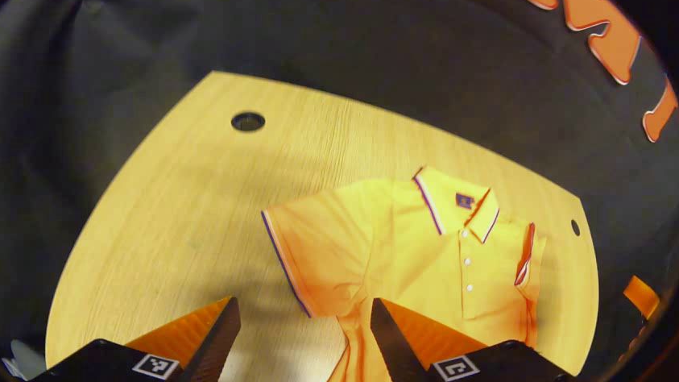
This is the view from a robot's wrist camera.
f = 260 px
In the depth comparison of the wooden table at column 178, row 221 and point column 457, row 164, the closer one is the wooden table at column 178, row 221.
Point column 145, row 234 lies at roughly 24cm from the camera.
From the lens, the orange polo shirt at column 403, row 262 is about 32cm away.
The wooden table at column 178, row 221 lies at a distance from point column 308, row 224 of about 16cm.
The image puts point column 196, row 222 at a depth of 27cm.
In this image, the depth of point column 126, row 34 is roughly 31cm.
